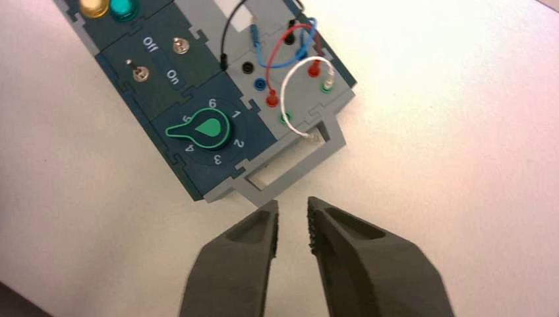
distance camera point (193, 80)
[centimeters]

30.5 cm

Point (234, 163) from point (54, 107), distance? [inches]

11.7 in

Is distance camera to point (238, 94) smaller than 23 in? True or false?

True

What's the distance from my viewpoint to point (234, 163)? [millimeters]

299 mm

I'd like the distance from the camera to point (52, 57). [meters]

0.398 m

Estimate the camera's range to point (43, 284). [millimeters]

379 mm

